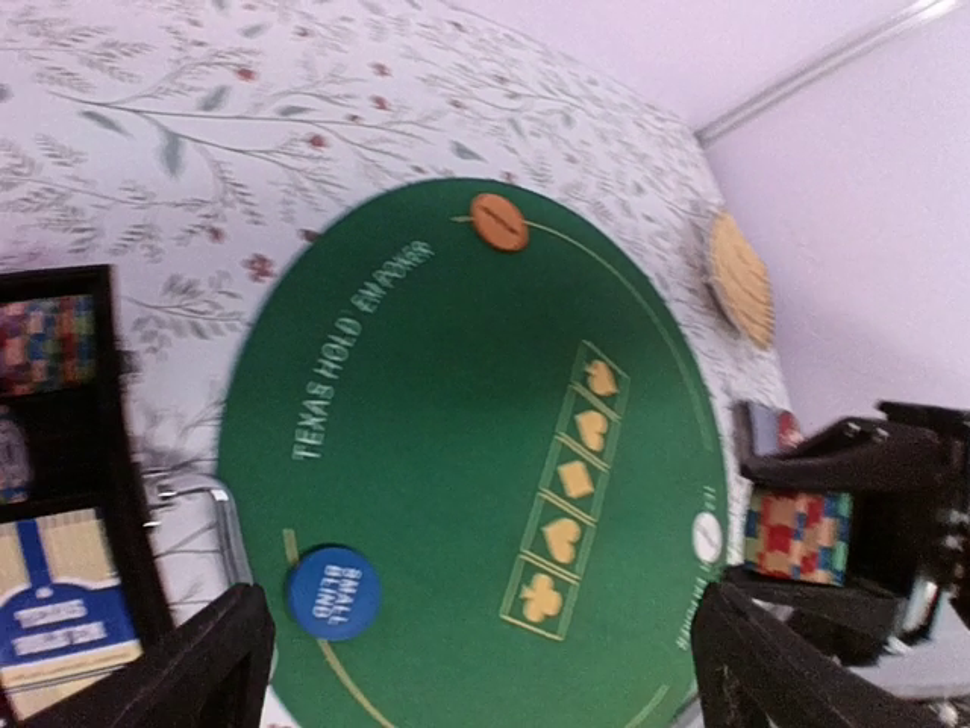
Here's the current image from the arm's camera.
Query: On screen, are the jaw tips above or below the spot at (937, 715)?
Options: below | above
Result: above
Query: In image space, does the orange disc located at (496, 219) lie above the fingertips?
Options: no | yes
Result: yes
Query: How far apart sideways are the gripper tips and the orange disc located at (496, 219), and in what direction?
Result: 1.0 cm right.
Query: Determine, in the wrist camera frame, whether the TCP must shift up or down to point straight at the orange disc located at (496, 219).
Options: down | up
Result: up
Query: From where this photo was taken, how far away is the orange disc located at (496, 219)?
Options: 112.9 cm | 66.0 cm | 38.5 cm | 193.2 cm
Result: 38.5 cm
